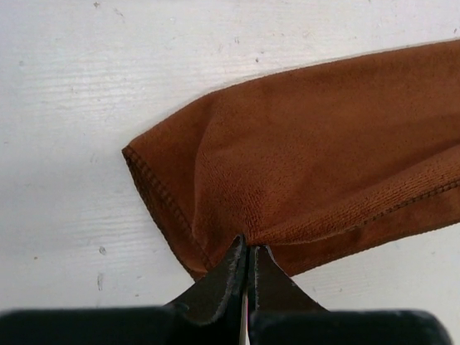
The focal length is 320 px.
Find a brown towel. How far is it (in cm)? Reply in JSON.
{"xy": [328, 161], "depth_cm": 22.1}
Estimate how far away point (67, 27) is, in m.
0.189
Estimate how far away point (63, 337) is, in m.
0.031
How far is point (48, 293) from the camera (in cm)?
21.1
